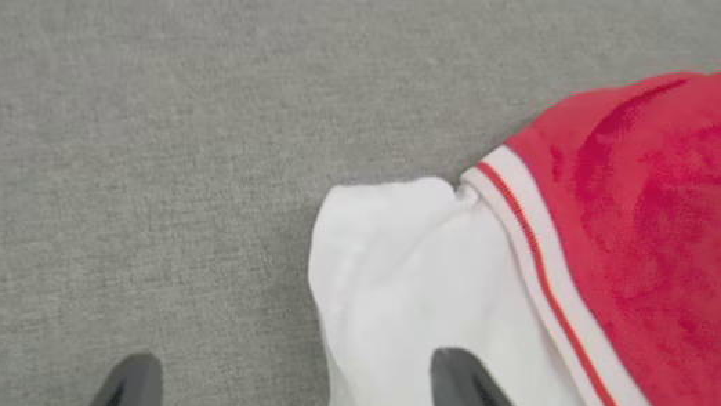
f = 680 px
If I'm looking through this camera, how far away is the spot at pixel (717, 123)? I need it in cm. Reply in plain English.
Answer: The depth of the spot at pixel (717, 123) is 23.1 cm.
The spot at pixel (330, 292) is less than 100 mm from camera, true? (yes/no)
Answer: no
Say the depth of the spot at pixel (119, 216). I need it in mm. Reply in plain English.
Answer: The distance from the camera to the spot at pixel (119, 216) is 199 mm.
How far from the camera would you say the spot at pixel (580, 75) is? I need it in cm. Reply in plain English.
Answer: The estimated depth of the spot at pixel (580, 75) from the camera is 27.8 cm.
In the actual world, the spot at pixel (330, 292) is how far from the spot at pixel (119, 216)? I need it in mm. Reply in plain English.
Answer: Measured in 3D, the distance from the spot at pixel (330, 292) to the spot at pixel (119, 216) is 70 mm.
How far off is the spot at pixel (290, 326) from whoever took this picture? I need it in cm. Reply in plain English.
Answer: From where the picture was taken, the spot at pixel (290, 326) is about 18.5 cm away.
